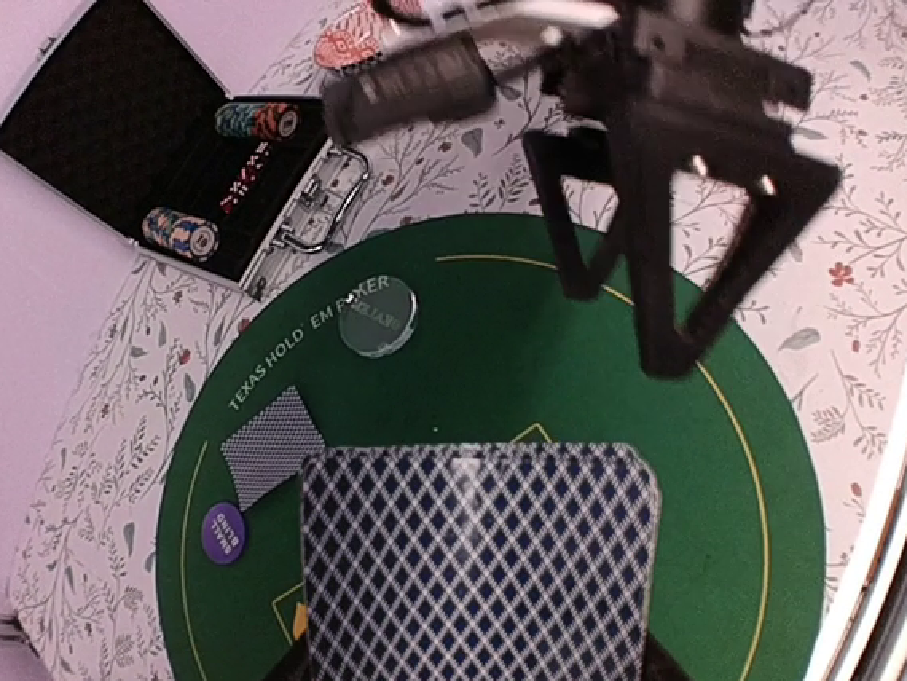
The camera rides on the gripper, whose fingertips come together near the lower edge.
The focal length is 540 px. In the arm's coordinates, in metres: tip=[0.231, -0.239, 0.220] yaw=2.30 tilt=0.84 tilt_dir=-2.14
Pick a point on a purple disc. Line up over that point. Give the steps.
Purple disc: pixel (225, 535)
Going straight down, the gripper lands at: (476, 650)
Error right in the image ≈ -0.262 m
Error up in the image ≈ 0.033 m
Image right, in the arm's axes = (cos(yaw), sin(yaw)) = (cos(2.30), sin(2.30)) = (-0.666, 0.746)
Image up, in the arm's axes = (-sin(yaw), cos(yaw)) = (-0.746, -0.666)
Move = error right × image right + error up × image up = -0.262 × (-0.666, 0.746) + 0.033 × (-0.746, -0.666) = (0.150, -0.217) m
Target = tip + move = (0.231, -0.239) + (0.150, -0.217) = (0.381, -0.456) m
Length of the move = √(0.150² + (-0.217)²) = 0.264 m
Lined up before the move (within 0.02 m)? 0.264 ≥ 0.02, so no
